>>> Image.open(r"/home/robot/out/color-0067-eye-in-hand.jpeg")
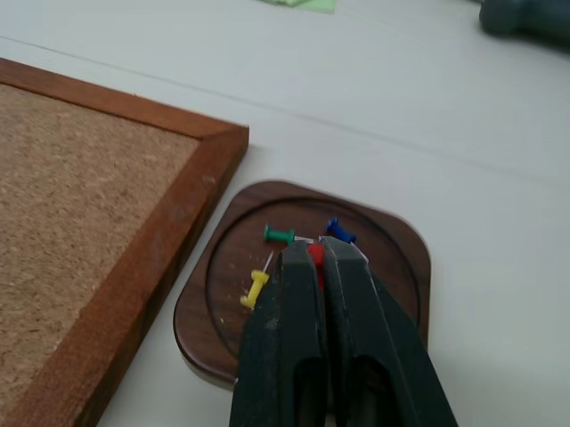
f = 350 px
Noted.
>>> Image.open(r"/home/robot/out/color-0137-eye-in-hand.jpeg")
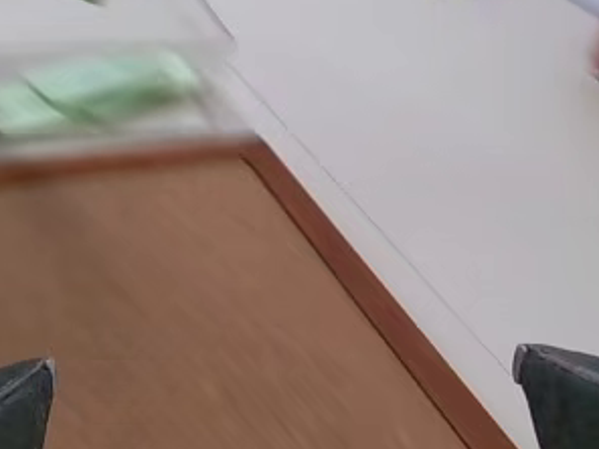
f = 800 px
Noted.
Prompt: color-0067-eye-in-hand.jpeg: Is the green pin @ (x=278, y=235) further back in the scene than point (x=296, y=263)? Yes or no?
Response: Yes

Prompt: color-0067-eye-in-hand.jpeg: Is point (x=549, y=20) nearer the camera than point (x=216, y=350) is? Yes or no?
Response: No

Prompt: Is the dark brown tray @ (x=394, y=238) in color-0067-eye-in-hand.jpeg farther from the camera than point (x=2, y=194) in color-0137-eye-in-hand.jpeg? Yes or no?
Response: No

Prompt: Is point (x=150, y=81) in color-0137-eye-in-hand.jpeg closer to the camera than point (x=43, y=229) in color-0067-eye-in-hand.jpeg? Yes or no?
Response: No

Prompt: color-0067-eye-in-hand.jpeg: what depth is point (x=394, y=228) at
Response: 153 mm

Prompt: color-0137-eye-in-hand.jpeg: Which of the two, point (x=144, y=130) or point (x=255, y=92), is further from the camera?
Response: Point (x=255, y=92)

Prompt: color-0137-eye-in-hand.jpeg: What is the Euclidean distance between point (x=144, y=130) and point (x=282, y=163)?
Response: 76 mm

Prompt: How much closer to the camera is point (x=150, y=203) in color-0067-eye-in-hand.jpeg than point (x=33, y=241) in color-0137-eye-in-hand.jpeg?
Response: 183 mm

